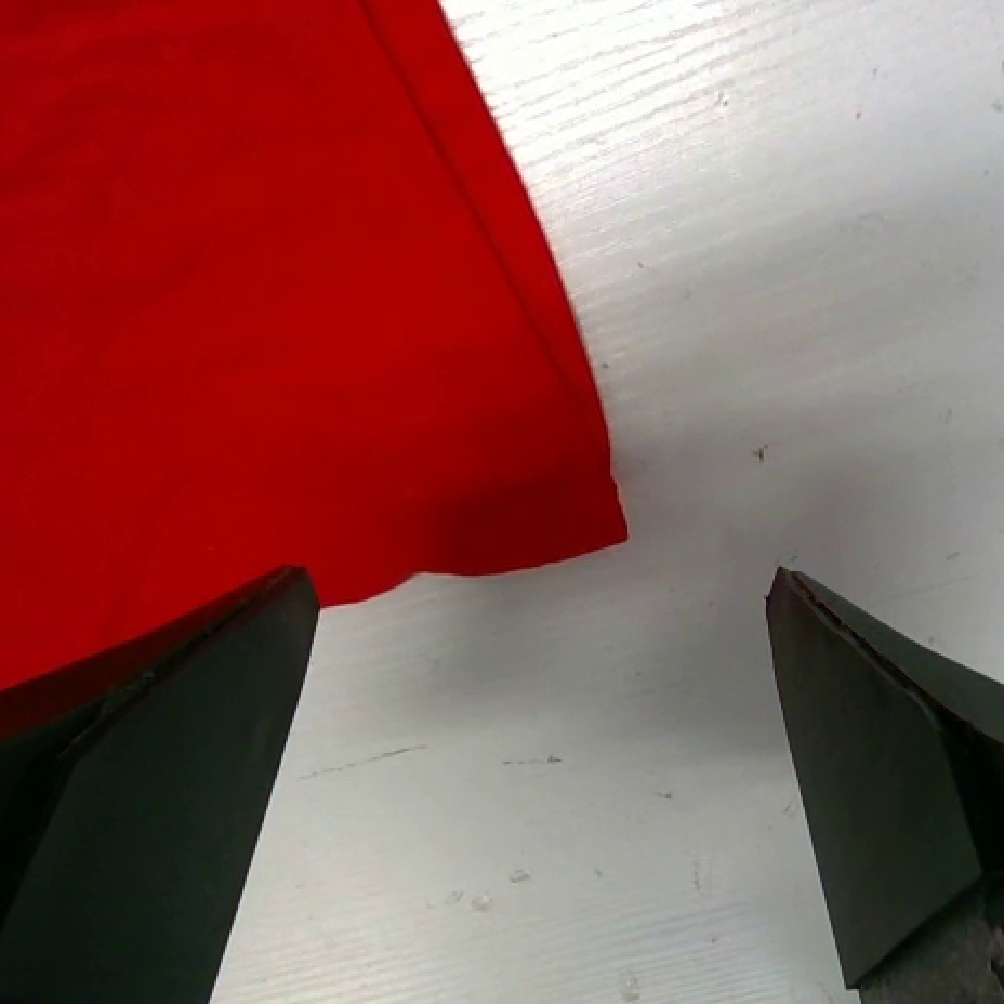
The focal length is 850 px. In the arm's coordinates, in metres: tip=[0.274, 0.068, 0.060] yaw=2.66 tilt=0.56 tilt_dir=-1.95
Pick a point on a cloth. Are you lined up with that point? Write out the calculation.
Cloth: pixel (226, 312)
Going straight down, the gripper lands at: (562, 498)
Offset right in the image ≈ -0.075 m
Offset up in the image ≈ 0.041 m
Image right, in the arm's axes = (cos(yaw), sin(yaw)) = (cos(2.66), sin(2.66)) = (-0.886, 0.463)
Image up, in the arm's axes = (-sin(yaw), cos(yaw)) = (-0.463, -0.886)
Move = offset right × image right + offset up × image up = -0.075 × (-0.886, 0.463) + 0.041 × (-0.463, -0.886) = (0.047, -0.071) m
New position = tip + move = (0.274, 0.068) + (0.047, -0.071) = (0.321, -0.003) m
Distance to move = √(0.047² + (-0.071)²) = 0.085 m
Lined up (within 0.02 m)? 0.085 ≥ 0.02, so no
